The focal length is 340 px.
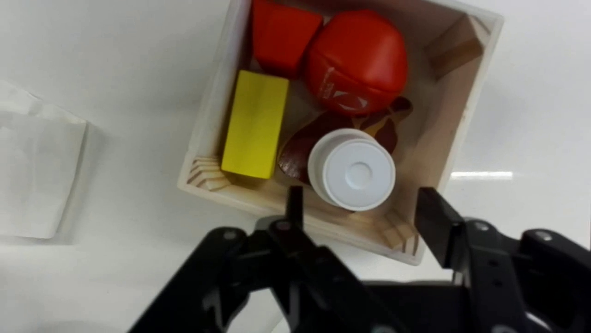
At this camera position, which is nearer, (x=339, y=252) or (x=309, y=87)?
(x=309, y=87)

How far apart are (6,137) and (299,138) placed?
0.628ft

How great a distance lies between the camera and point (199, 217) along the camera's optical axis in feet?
0.780

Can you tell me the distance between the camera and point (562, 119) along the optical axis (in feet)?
0.746

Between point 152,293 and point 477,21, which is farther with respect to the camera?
point 152,293

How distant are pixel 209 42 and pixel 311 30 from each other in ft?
0.264

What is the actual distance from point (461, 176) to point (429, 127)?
4.6cm

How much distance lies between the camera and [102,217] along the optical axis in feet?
0.786

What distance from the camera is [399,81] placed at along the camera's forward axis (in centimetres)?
18.4

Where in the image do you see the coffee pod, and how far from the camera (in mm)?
(359,173), 173 mm

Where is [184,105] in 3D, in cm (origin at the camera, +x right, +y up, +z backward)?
(-7.7, 4.3, -23.3)

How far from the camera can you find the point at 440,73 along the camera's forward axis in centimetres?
21.8

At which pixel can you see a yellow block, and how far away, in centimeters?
(255, 125), 20.0 centimeters

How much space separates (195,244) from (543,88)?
0.260 meters

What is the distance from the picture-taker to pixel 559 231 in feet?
0.763

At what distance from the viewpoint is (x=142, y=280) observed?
242 millimetres

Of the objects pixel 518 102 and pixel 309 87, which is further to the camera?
pixel 518 102

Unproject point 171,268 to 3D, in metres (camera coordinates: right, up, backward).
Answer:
(-0.089, -0.071, -0.241)

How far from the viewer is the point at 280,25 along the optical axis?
187 mm
